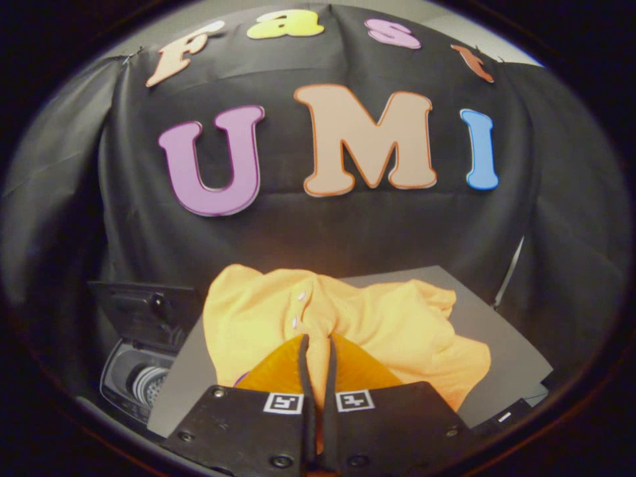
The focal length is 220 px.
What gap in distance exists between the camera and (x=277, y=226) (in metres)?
0.529

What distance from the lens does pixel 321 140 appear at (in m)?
0.429

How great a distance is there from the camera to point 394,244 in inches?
21.53

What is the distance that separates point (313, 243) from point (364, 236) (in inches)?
5.18

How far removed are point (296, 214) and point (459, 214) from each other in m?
0.453

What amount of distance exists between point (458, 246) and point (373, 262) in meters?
0.280

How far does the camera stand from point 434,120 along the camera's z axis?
416 mm

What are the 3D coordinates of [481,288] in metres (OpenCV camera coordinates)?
(0.621, 0.210, 0.633)

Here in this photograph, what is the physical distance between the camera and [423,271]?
1.084 feet

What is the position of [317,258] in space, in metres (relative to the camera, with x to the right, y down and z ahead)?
(-0.001, 0.058, 0.560)

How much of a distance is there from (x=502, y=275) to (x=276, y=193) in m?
0.887

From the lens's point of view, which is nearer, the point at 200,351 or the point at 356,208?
the point at 200,351

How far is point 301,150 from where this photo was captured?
0.444m

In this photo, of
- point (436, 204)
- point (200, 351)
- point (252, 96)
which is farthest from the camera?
point (436, 204)

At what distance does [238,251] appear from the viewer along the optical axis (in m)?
0.560

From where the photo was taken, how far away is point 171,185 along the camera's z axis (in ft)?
1.594

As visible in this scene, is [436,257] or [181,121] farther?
[436,257]

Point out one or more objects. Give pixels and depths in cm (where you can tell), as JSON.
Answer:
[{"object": "grey tabletop", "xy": [487, 318], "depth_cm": 19.3}, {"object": "small top-loading washing machine", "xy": [122, 374]}, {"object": "orange garment", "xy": [395, 324], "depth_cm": 15.4}]
